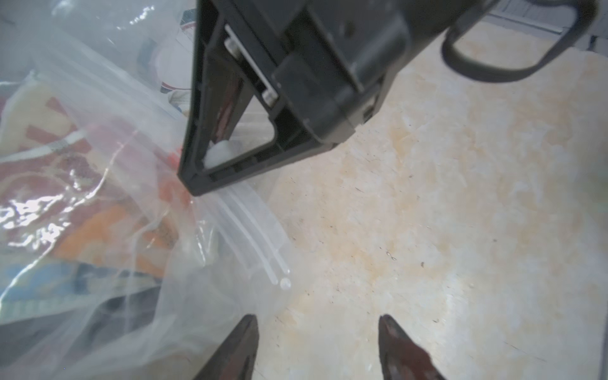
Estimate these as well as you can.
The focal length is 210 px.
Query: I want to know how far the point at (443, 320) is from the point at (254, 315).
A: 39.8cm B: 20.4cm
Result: B
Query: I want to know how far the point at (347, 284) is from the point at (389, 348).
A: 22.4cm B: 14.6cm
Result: B
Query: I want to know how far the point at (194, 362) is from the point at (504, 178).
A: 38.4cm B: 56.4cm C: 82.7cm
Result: A
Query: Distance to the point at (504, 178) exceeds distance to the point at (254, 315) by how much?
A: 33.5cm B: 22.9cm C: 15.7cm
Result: C
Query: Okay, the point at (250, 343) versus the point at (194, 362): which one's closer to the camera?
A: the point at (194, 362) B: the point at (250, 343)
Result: B
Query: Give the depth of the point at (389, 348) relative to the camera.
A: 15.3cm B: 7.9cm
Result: B
